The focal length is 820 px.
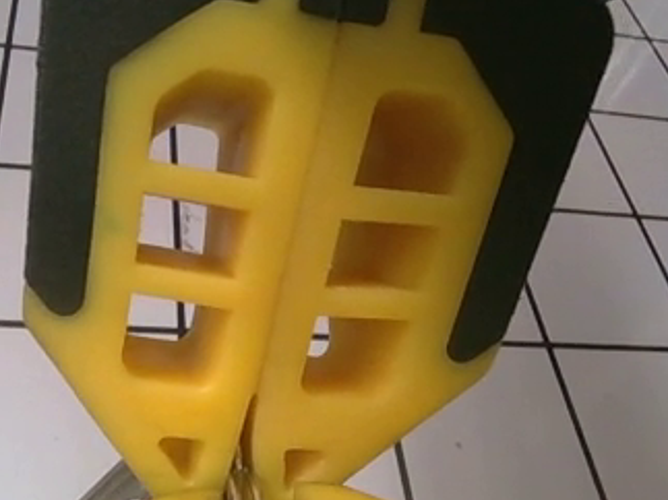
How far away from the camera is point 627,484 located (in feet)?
1.369

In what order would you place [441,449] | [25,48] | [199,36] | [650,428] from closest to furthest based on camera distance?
1. [199,36]
2. [441,449]
3. [650,428]
4. [25,48]

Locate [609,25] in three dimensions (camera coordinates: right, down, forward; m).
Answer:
(0.026, -0.021, 0.080)

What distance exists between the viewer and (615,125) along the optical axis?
60.9 cm

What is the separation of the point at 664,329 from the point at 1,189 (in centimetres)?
37.9

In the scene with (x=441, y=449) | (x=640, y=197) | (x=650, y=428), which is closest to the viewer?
(x=441, y=449)

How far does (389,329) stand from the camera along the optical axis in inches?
3.65

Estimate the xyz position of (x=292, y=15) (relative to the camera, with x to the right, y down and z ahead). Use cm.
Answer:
(-0.4, -2.1, 7.4)

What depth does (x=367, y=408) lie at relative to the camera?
0.306 feet

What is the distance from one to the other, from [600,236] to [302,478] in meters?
0.465

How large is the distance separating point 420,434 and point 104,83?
346 mm

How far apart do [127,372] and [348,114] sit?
1.40 inches

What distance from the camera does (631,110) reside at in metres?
0.627

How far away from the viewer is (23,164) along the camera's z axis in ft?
1.394

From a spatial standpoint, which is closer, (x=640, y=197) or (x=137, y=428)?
(x=137, y=428)

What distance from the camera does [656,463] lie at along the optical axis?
0.431 meters

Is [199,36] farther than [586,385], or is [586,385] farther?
[586,385]

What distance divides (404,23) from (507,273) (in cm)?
3.0

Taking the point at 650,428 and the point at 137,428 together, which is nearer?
the point at 137,428

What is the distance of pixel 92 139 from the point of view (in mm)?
75

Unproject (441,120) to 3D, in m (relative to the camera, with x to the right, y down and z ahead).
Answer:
(0.011, -0.013, 0.084)

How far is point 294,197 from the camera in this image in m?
0.081

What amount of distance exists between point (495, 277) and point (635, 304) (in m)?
0.439
